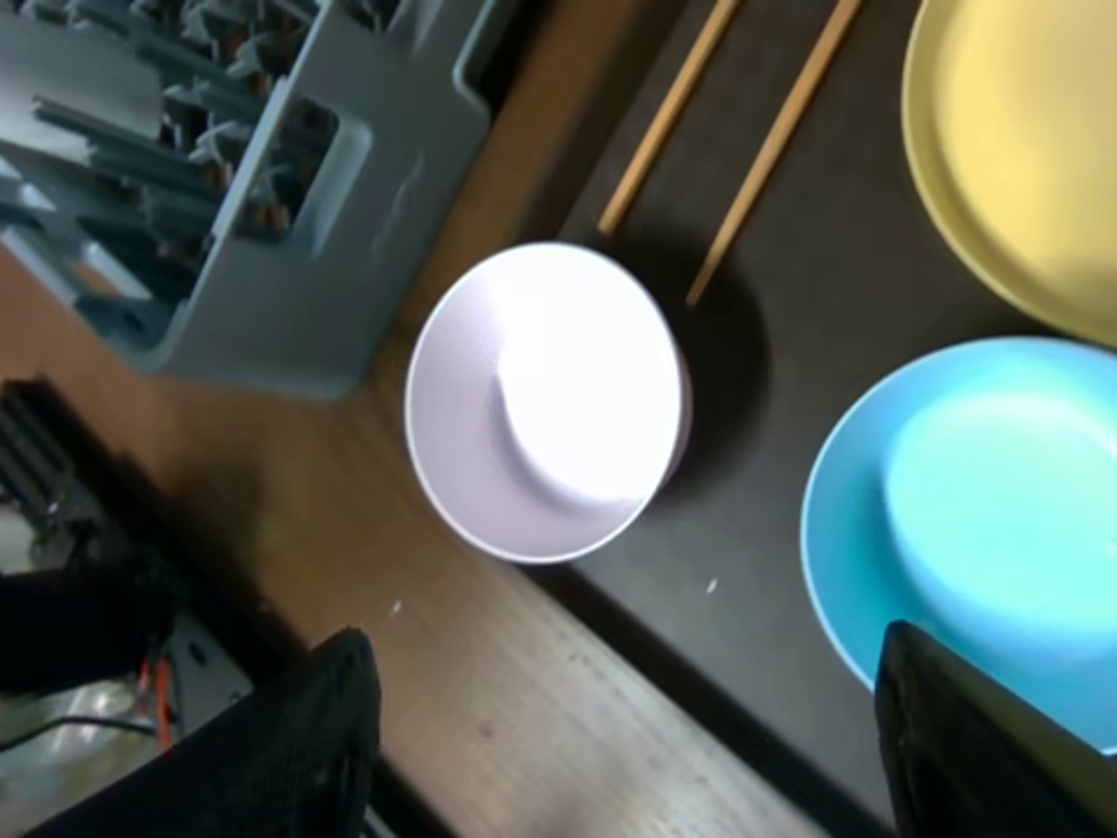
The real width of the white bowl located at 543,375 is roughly 4.7 inches.
